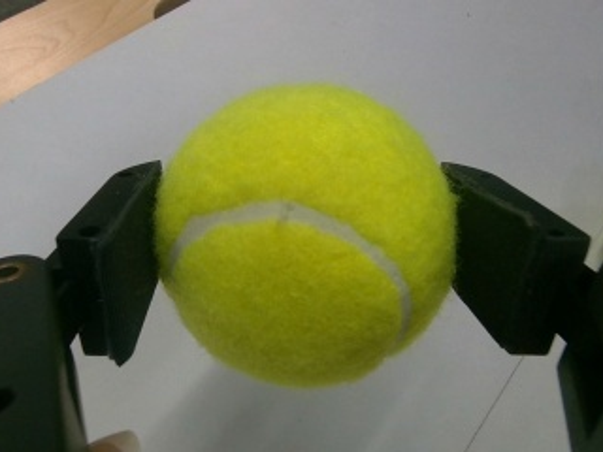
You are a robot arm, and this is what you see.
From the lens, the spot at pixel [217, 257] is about 81 mm away.
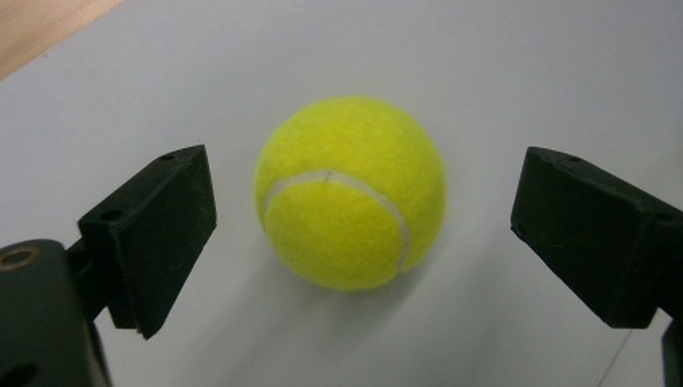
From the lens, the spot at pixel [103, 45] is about 190 mm away.
